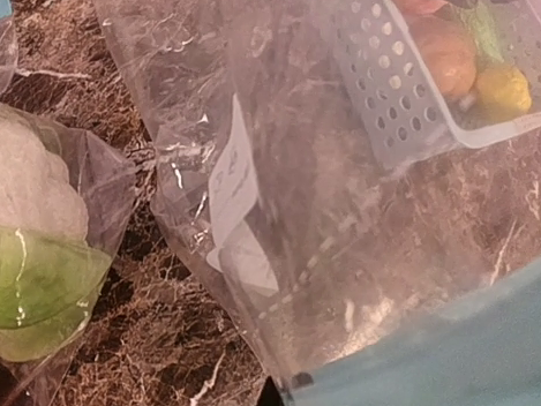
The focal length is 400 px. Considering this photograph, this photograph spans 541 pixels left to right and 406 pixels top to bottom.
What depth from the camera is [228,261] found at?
22.0cm

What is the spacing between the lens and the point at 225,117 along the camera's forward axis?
24.4cm

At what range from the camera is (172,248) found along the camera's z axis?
21.7 cm

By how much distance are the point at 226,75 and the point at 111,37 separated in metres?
0.084

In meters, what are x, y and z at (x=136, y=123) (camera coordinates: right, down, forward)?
(-0.081, -0.047, 0.228)

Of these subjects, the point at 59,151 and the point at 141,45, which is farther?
the point at 141,45

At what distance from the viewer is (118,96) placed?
228mm

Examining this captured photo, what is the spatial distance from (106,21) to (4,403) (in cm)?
23.4

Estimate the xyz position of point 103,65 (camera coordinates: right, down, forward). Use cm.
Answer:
(-10.9, -8.7, 22.9)

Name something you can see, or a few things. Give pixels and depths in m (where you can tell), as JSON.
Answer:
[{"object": "white cauliflower", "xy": [8, 179], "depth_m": 0.114}, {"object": "blue zipper strip", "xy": [498, 363]}]

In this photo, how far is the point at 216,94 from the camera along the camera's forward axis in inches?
9.70

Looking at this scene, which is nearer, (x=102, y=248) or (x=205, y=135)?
(x=102, y=248)

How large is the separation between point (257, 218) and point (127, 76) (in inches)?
4.80

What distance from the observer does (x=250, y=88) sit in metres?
0.254

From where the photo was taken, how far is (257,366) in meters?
0.215

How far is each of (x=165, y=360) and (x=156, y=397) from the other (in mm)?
22

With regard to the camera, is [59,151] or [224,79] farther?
[224,79]

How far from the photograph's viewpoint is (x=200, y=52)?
0.251m
